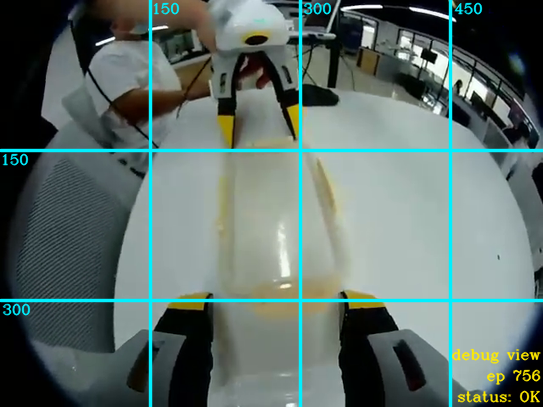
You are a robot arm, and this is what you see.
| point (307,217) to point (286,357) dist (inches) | 5.2 |
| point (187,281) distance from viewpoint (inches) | 5.6 |
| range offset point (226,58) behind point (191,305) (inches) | 2.6 |
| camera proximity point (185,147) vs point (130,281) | point (130,281) |
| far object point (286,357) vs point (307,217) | point (307,217) |
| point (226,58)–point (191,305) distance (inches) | 9.4 |
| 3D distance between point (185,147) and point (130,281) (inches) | 8.2 |
